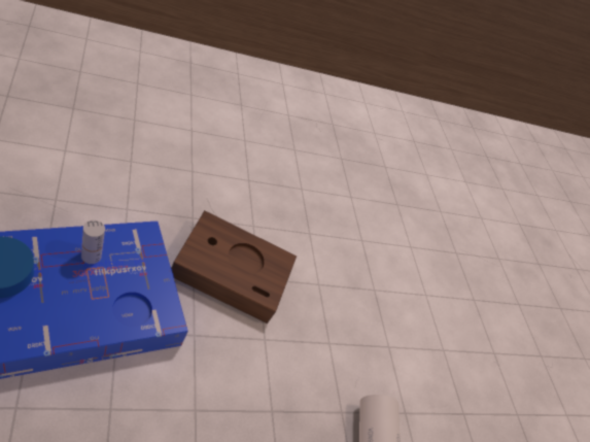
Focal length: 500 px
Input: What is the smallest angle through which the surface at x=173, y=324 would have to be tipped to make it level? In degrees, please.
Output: 0
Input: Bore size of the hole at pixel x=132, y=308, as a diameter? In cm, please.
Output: 2.5
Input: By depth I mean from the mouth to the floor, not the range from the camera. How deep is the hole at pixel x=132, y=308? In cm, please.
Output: 0.4
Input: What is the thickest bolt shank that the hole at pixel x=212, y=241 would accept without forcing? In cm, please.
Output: 0.8
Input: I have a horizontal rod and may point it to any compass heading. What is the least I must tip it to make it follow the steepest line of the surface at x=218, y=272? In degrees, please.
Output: 0
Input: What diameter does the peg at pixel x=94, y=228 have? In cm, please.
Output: 1.3
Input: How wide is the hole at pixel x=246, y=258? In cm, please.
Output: 2.8
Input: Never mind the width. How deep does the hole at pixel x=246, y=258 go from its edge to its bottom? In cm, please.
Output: 0.4
